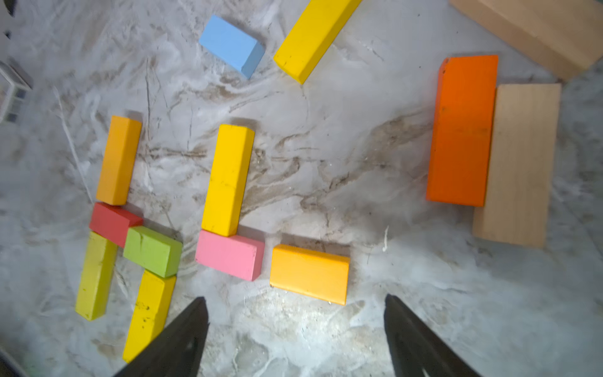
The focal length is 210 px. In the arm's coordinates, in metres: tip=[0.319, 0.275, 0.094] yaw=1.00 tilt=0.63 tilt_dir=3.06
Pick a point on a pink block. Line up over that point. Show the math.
Pink block: pixel (229, 255)
Going straight down, the gripper lands at: (326, 269)
Error right in the image ≈ -0.083 m
Error up in the image ≈ 0.004 m
Image right, in the arm's axes = (cos(yaw), sin(yaw)) = (cos(1.00), sin(1.00)) = (0.540, 0.841)
Image up, in the arm's axes = (-sin(yaw), cos(yaw)) = (-0.841, 0.540)
Move = error right * image right + error up * image up = -0.083 * (0.540, 0.841) + 0.004 * (-0.841, 0.540) = (-0.048, -0.068) m
New position = tip + move = (0.319, 0.275) + (-0.048, -0.068) = (0.271, 0.207) m
Distance to move = sqrt((-0.048)^2 + (-0.068)^2) = 0.083 m
Lined up already (within 0.02 m)? 0.083 >= 0.02, so no
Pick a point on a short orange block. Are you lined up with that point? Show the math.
Short orange block: pixel (310, 274)
Going straight down, the gripper lands at: (326, 269)
Error right in the image ≈ -0.013 m
Error up in the image ≈ -0.004 m
Image right, in the arm's axes = (cos(yaw), sin(yaw)) = (cos(1.00), sin(1.00)) = (0.540, 0.841)
Image up, in the arm's axes = (-sin(yaw), cos(yaw)) = (-0.841, 0.540)
Move = error right * image right + error up * image up = -0.013 * (0.540, 0.841) + (-0.004) * (-0.841, 0.540) = (-0.004, -0.013) m
New position = tip + move = (0.319, 0.275) + (-0.004, -0.013) = (0.315, 0.262) m
Distance to move = sqrt((-0.004)^2 + (-0.013)^2) = 0.014 m
Lined up (within 0.02 m)? 0.014 < 0.02, so yes
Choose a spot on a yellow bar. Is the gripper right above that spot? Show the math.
Yellow bar: pixel (227, 179)
Going straight down, the gripper lands at: (326, 269)
Error right in the image ≈ -0.087 m
Error up in the image ≈ 0.064 m
Image right, in the arm's axes = (cos(yaw), sin(yaw)) = (cos(1.00), sin(1.00)) = (0.540, 0.841)
Image up, in the arm's axes = (-sin(yaw), cos(yaw)) = (-0.841, 0.540)
Move = error right * image right + error up * image up = -0.087 * (0.540, 0.841) + 0.064 * (-0.841, 0.540) = (-0.101, -0.039) m
New position = tip + move = (0.319, 0.275) + (-0.101, -0.039) = (0.218, 0.236) m
Distance to move = sqrt((-0.101)^2 + (-0.039)^2) = 0.108 m
Lined up (within 0.02 m)? 0.108 >= 0.02, so no
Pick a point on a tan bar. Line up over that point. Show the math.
Tan bar: pixel (519, 163)
Going straight down, the gripper lands at: (326, 269)
Error right in the image ≈ 0.115 m
Error up in the image ≈ 0.067 m
Image right, in the arm's axes = (cos(yaw), sin(yaw)) = (cos(1.00), sin(1.00)) = (0.540, 0.841)
Image up, in the arm's axes = (-sin(yaw), cos(yaw)) = (-0.841, 0.540)
Move = error right * image right + error up * image up = 0.115 * (0.540, 0.841) + 0.067 * (-0.841, 0.540) = (0.006, 0.133) m
New position = tip + move = (0.319, 0.275) + (0.006, 0.133) = (0.325, 0.408) m
Distance to move = sqrt(0.006^2 + 0.133^2) = 0.133 m
Lined up already (within 0.02 m)? 0.133 >= 0.02, so no
